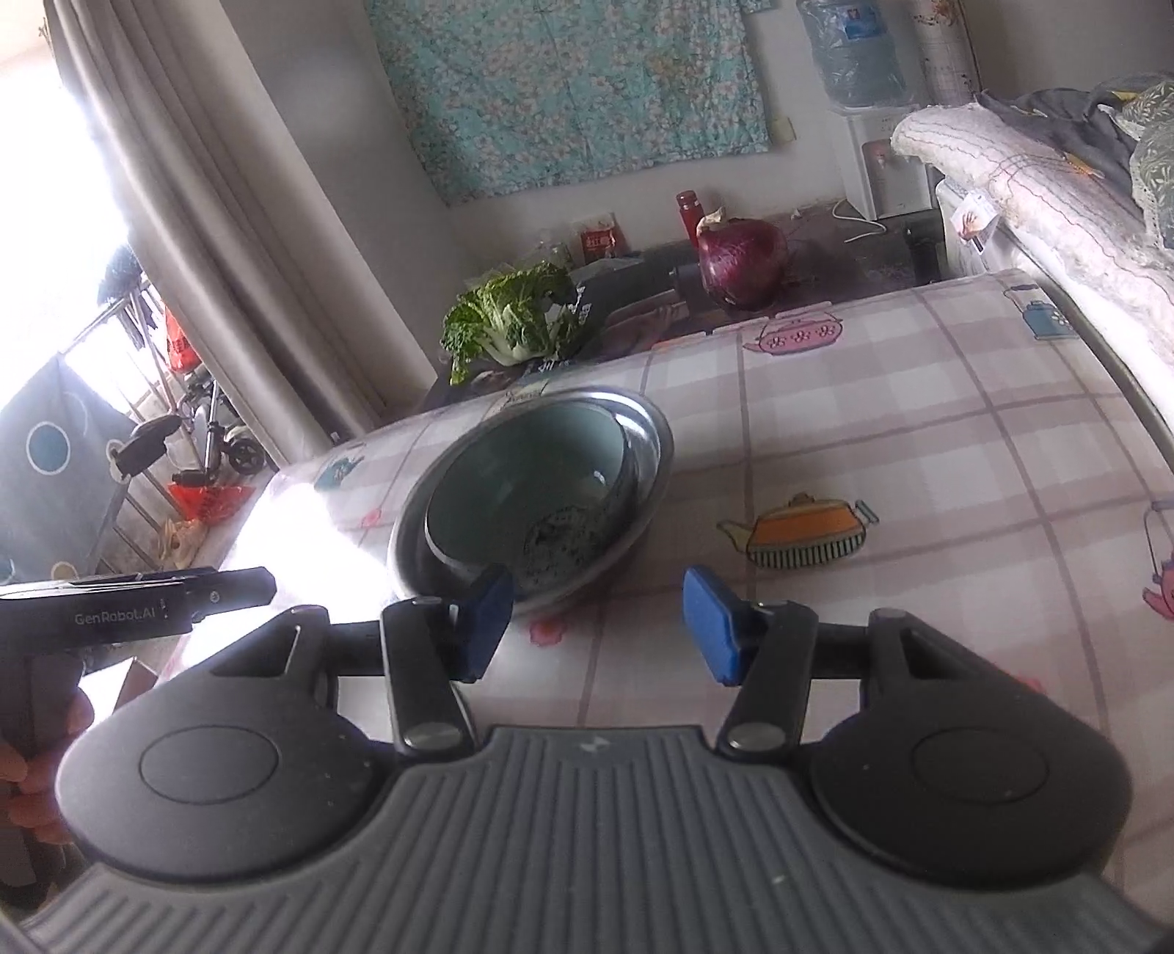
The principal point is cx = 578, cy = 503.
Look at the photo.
Please state where the red onion is relative to the camera as three numbers (x, y, z) in centimeters, using axes x right, y down, z forward. (13.6, -17.7, 47.4)
